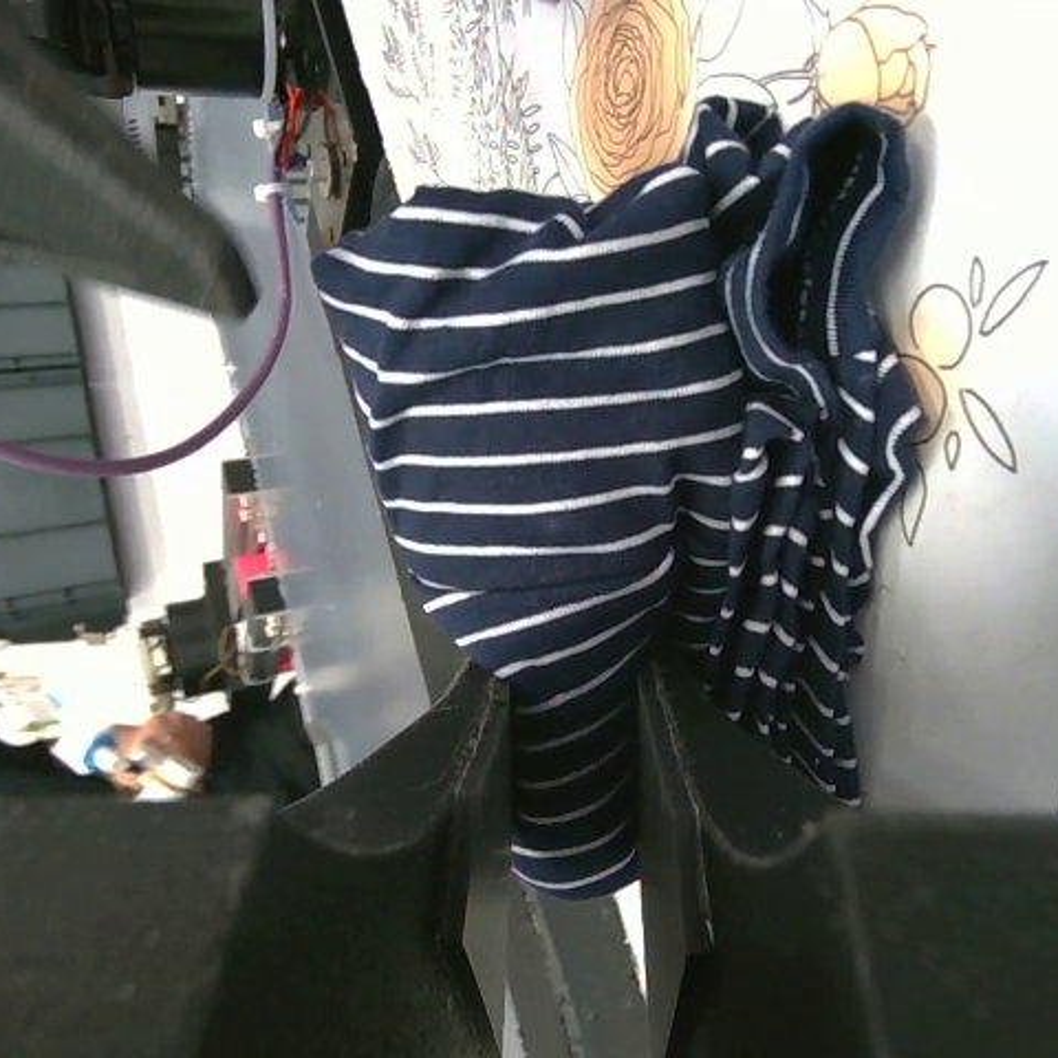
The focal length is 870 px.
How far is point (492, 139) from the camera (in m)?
0.20
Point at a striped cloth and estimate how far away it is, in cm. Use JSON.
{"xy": [638, 402], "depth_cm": 10.3}
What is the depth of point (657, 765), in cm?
8.9
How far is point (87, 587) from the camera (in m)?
2.11
